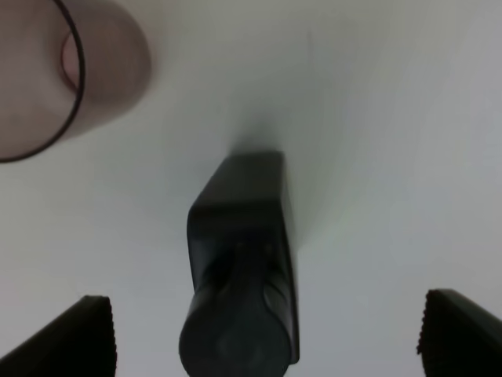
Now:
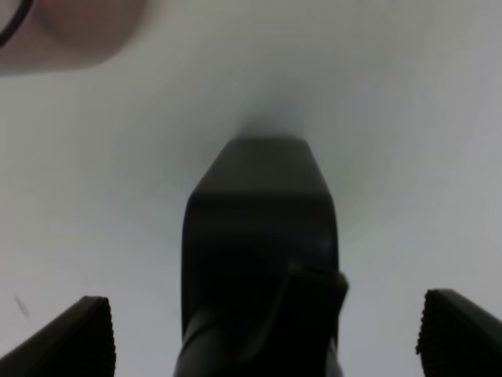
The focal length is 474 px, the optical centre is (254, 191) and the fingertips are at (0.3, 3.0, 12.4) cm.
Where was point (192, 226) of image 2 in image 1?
[193, 230]
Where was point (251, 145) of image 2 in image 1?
[240, 160]
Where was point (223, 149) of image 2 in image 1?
[218, 167]
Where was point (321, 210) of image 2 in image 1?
[274, 208]
